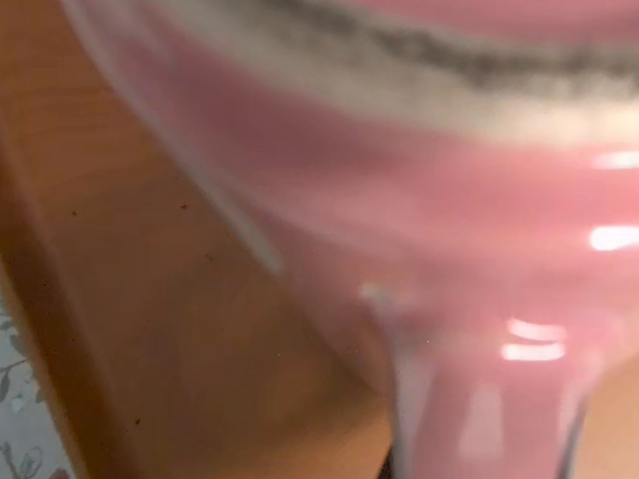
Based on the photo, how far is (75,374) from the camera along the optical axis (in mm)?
179

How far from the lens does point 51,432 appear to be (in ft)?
0.616

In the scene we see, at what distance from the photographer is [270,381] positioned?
173 millimetres

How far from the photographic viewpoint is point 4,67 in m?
0.189

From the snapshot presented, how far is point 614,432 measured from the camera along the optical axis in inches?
6.06

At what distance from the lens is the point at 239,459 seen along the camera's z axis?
0.174 metres

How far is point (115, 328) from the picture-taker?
181mm

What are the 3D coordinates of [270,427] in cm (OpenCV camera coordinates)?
(-1.0, 4.5, 17.3)

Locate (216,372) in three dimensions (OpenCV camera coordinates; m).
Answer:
(-0.025, 0.032, 0.176)

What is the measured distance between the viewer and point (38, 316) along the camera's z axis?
0.177 metres

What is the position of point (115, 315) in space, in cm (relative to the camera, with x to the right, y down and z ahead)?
(-5.2, 1.7, 18.1)

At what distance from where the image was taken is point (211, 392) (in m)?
0.176

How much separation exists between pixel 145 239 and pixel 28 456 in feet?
0.196

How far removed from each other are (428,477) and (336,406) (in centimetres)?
12.0
